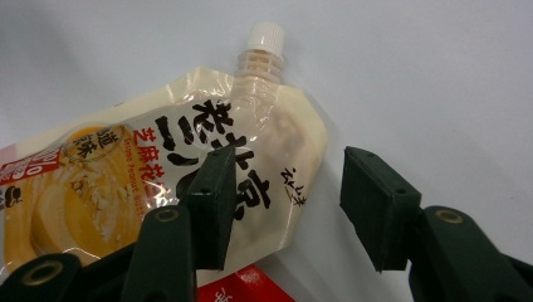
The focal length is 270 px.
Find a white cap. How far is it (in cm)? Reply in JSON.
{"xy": [267, 34], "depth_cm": 12.5}
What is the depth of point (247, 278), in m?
0.099
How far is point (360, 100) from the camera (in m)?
0.133
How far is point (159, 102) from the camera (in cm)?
13.5
